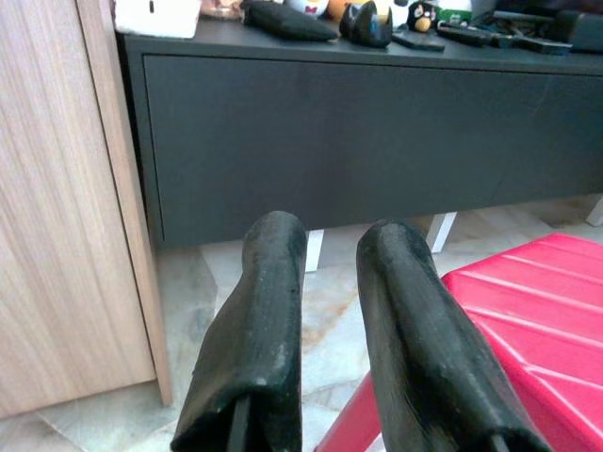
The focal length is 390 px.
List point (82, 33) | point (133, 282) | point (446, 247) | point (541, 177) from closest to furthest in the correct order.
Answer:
1. point (82, 33)
2. point (133, 282)
3. point (541, 177)
4. point (446, 247)

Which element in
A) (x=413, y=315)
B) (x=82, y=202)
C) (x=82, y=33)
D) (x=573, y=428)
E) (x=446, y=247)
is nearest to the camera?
(x=413, y=315)

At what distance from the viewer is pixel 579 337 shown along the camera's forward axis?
331mm

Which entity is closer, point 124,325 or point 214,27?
point 124,325

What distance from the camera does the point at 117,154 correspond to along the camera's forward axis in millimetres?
366

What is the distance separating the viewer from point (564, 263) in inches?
16.51

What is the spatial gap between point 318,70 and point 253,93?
10.5 centimetres

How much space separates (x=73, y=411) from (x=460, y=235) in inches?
42.60

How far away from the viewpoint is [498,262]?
1.353 feet

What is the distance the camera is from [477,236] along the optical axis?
3.999ft

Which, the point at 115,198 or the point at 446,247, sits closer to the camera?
the point at 115,198

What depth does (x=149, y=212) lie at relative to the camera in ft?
2.00

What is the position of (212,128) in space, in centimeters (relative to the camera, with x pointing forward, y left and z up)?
(56.7, 13.9, 14.3)

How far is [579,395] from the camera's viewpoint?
28.3 centimetres

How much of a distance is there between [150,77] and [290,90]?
19.8 cm

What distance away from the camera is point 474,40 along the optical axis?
0.80 meters

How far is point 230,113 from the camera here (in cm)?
56.2

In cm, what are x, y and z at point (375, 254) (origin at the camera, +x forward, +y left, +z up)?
(8.7, -1.6, -0.7)

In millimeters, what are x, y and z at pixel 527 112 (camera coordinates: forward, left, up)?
(794, -461, 235)

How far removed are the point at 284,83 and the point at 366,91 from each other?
14.5cm

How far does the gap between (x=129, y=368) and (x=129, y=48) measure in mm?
451

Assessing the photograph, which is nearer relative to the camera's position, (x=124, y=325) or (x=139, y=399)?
(x=124, y=325)

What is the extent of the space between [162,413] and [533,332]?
1.983ft
